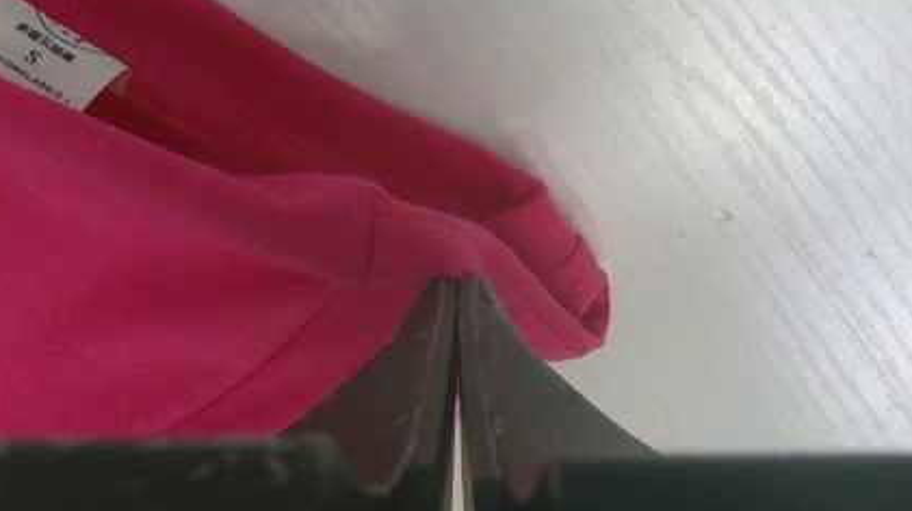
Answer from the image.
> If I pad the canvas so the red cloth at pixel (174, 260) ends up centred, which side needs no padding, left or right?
Right
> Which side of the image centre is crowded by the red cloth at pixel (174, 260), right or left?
Left
